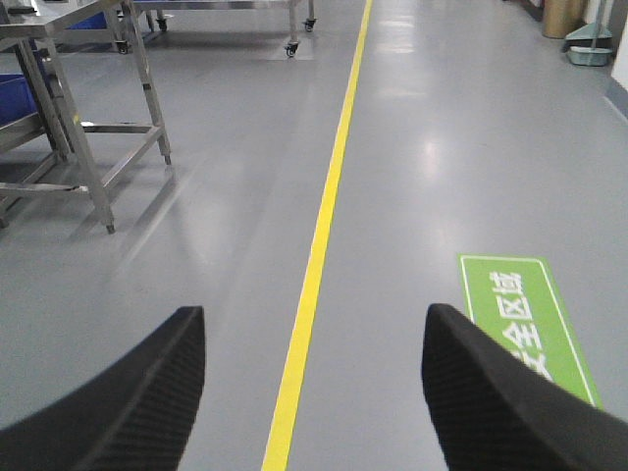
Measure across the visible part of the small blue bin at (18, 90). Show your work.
Actual span ~ 19.9 cm
Edges: (18, 75), (18, 119)
Span in the image = 119 - 75 = 44 px
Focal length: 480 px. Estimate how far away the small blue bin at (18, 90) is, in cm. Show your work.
Depth = focal length * actual span / span in the image = 480 * 19.9 / 44 = 217.1 cm
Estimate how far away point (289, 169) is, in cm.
229.6
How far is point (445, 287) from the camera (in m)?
1.588
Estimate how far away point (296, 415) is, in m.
1.228
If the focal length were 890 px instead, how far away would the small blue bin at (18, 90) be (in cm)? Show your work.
Depth = focal length * actual span / span in the image = 890 * 19.9 / 44 = 402.5 cm
